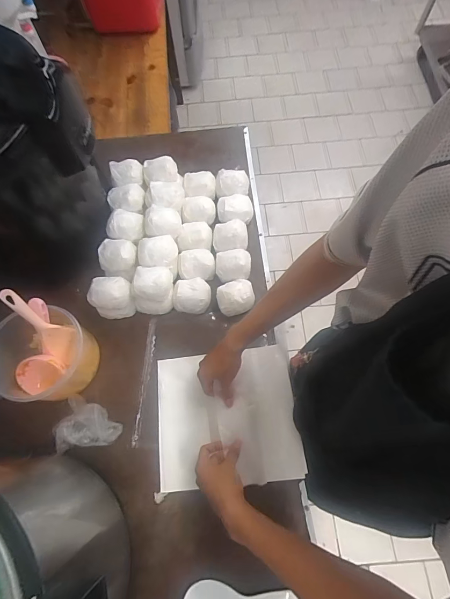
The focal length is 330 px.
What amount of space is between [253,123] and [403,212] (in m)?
2.039

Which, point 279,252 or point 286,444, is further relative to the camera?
point 279,252

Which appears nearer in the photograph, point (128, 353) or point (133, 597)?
point (133, 597)

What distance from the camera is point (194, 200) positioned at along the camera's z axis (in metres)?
0.794

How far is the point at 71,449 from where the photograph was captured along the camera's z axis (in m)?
0.618

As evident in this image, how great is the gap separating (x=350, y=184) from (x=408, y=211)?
175.4 centimetres

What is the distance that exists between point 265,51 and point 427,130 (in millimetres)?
2480

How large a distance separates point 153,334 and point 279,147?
5.401 feet

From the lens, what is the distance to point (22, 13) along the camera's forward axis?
36.22 inches

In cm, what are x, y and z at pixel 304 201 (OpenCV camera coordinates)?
(44.8, -55.4, 184.0)

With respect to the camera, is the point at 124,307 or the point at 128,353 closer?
the point at 124,307

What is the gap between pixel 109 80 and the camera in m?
1.111

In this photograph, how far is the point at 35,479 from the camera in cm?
50.2

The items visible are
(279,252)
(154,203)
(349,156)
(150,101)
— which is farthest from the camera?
(349,156)

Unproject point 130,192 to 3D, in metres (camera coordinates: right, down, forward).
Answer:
(-0.219, -0.247, 0.751)

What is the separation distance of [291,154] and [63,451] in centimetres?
188.0

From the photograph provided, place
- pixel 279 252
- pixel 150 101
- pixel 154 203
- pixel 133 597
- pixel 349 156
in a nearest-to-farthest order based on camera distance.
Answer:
pixel 133 597
pixel 154 203
pixel 150 101
pixel 279 252
pixel 349 156

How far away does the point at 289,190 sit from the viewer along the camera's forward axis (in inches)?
73.28

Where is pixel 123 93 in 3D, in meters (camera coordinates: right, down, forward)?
(-0.344, -0.698, 1.102)

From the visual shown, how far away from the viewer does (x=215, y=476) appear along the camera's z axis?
534 millimetres

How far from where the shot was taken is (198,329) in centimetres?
73.7

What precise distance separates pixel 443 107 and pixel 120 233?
61.8 cm

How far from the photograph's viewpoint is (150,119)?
1045mm
